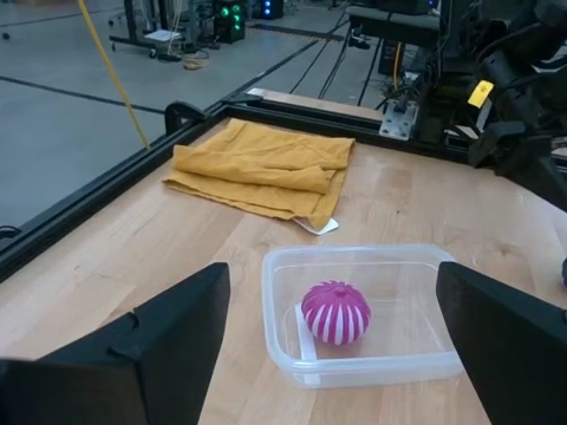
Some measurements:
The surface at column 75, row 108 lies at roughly 294.4 centimeters from the camera.
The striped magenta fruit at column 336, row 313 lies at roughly 30.1 centimeters from the camera.
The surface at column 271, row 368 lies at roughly 30.1 centimeters from the camera.
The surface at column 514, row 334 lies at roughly 7.2 centimeters from the camera.
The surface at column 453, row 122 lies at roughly 62.7 centimeters from the camera.
